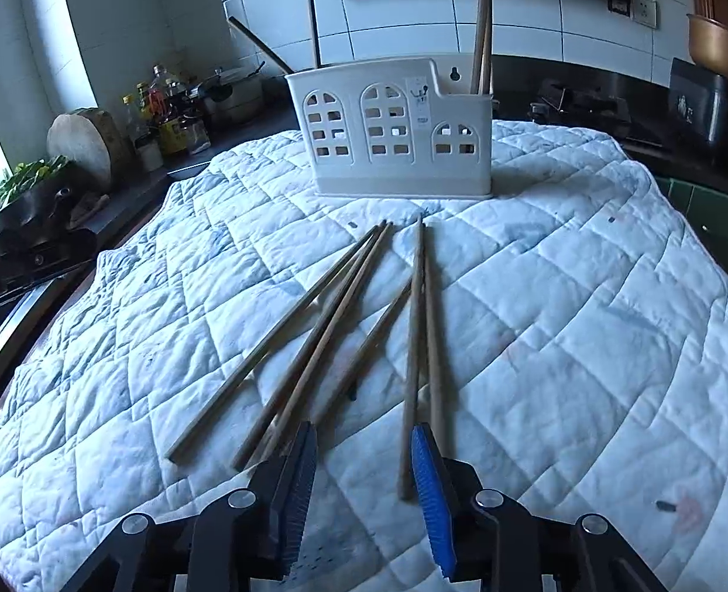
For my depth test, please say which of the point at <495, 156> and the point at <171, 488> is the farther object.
the point at <495, 156>
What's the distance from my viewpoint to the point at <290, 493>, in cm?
7.6 centimetres
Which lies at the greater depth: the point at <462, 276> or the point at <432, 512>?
the point at <462, 276>
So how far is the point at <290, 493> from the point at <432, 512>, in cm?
3.6 centimetres
